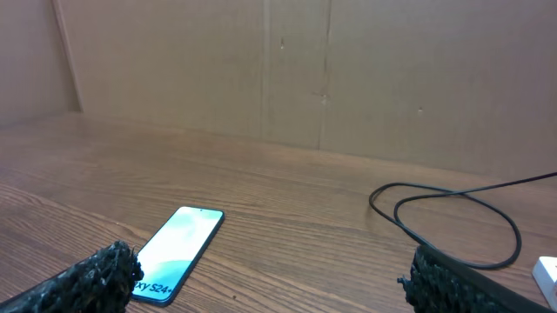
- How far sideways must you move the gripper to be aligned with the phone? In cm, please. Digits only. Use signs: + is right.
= -13.1
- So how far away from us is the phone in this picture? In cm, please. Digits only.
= 34.2
